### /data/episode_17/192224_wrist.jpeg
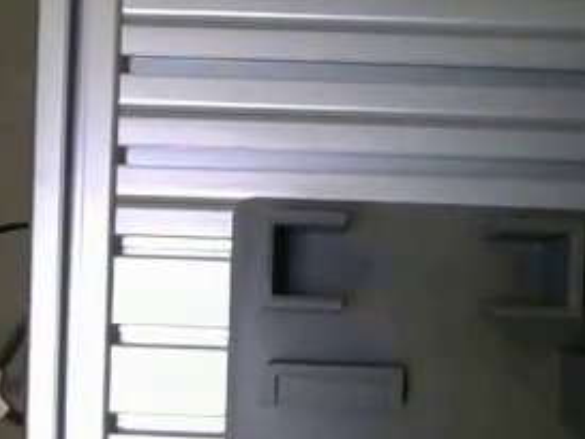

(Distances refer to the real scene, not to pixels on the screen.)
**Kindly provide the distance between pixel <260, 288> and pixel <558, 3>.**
Roughly 185 mm.

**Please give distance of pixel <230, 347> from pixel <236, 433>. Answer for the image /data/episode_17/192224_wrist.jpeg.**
Roughly 37 mm.

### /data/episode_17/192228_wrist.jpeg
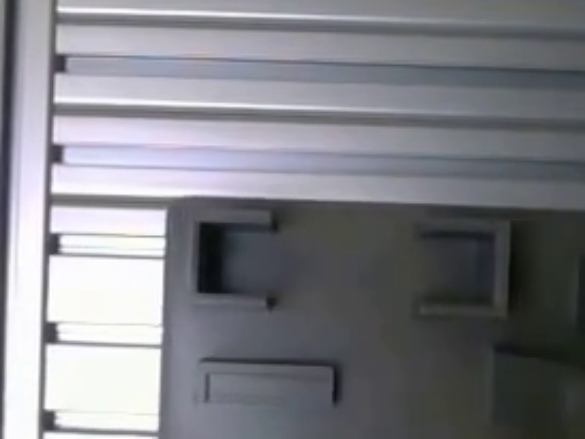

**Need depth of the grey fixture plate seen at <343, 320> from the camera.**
Roughly 366 mm.

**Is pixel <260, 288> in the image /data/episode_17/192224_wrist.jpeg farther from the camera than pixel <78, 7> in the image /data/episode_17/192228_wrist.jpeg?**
Nope.

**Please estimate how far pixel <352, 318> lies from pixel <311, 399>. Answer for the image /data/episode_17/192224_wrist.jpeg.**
Roughly 40 mm.

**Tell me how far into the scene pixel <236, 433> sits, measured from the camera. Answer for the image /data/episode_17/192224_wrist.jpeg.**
Roughly 360 mm.

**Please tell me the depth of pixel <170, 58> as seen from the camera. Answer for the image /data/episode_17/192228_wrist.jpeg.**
Roughly 387 mm.

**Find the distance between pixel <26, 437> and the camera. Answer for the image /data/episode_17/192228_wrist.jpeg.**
Roughly 370 mm.

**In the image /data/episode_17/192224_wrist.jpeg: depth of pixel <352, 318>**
Roughly 366 mm.

